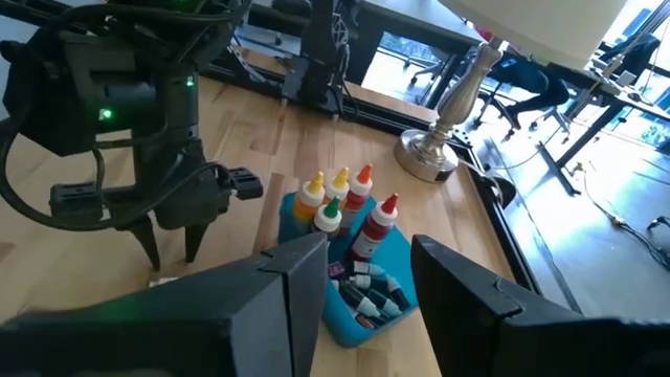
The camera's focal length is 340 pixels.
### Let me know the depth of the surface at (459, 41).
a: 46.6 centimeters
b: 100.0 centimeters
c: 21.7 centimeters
b

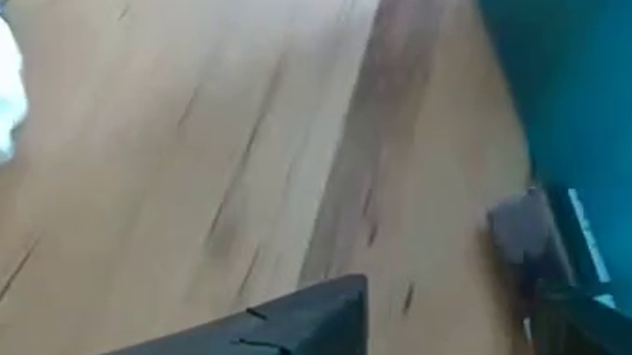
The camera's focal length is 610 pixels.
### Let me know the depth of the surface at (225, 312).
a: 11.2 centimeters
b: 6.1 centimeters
a

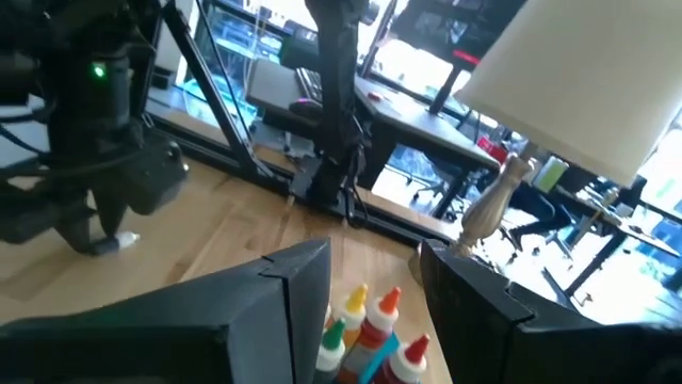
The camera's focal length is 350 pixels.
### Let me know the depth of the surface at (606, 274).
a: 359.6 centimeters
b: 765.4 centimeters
a

